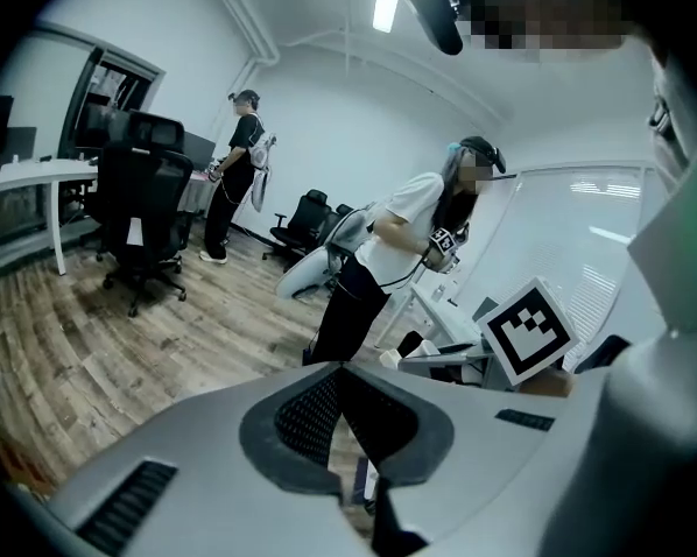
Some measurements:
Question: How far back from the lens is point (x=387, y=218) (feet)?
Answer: Looks like 2.2 ft.

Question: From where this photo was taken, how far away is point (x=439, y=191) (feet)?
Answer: 2.0 ft.

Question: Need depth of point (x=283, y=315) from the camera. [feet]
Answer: The camera is 5.0 ft from point (x=283, y=315).

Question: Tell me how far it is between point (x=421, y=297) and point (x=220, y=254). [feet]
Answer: Somewhere around 6.7 ft.

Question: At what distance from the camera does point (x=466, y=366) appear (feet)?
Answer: Point (x=466, y=366) sits about 0.5 ft away.

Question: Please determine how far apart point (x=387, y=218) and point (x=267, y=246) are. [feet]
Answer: About 8.5 ft.

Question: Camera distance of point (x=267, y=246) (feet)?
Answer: That's 9.0 ft.

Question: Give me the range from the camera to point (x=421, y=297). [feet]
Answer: Around 4.4 ft.

